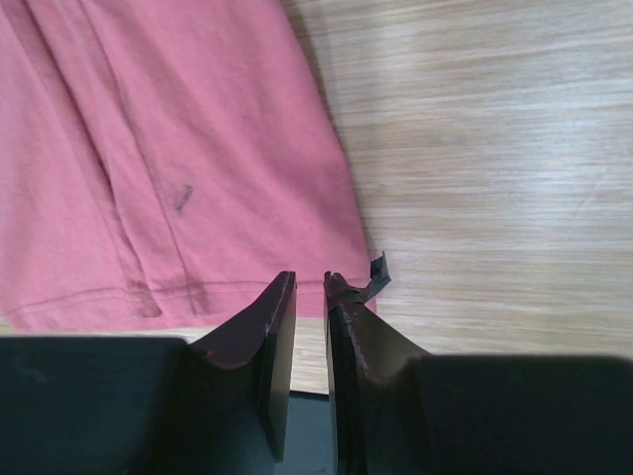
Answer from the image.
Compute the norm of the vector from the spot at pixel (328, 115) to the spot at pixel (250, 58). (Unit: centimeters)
4.4cm

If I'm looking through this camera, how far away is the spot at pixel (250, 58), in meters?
0.183m

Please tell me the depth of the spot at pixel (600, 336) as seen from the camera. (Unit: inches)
7.5in

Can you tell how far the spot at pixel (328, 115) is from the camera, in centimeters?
18.4cm

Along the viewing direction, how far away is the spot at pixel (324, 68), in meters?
0.176m

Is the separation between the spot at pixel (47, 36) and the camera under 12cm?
no

